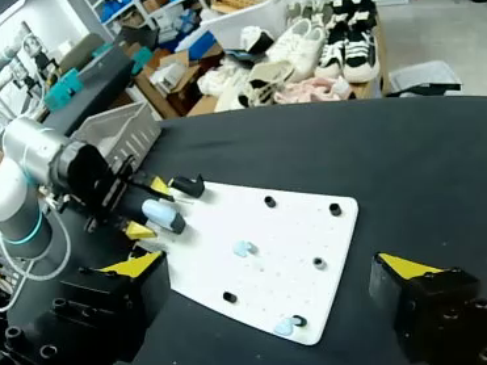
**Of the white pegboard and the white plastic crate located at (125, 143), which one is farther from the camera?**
The white plastic crate.

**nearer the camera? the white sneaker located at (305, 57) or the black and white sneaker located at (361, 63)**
That's the black and white sneaker.

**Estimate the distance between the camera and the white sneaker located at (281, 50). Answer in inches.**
Estimated at 37.6 inches.

